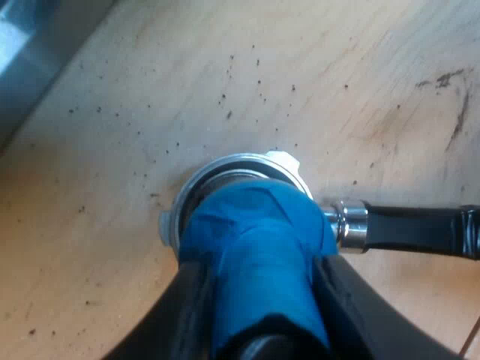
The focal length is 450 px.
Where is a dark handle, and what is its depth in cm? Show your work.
Pixel: (447, 232)
Opposite edges: (422, 208), (422, 251)
Apparent size = 251 - 208 = 43 px
True size: about 2.1 cm
Depth = focal length * true size / apparent size = 450 * 2.1 / 43 = 22.0 cm
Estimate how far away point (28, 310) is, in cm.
19.7
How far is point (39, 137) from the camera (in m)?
0.200
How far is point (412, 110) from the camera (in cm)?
24.4
